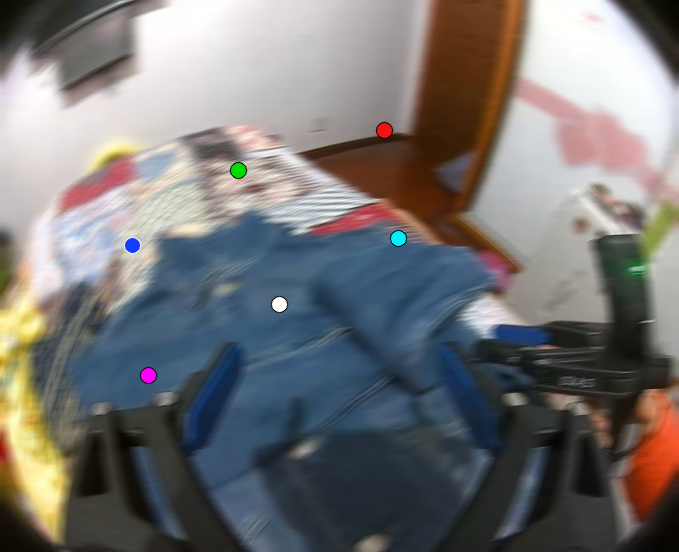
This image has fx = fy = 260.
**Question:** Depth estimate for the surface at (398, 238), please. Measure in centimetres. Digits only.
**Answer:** 38.6

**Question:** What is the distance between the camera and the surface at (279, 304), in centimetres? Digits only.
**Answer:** 28.9

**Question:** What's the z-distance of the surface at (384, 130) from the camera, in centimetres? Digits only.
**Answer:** 189.1

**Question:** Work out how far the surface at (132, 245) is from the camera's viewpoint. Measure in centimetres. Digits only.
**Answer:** 33.9

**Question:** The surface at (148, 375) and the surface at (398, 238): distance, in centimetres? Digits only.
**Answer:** 38.1

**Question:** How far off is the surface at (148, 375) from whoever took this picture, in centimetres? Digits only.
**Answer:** 21.1

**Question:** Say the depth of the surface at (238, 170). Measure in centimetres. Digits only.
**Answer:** 51.4

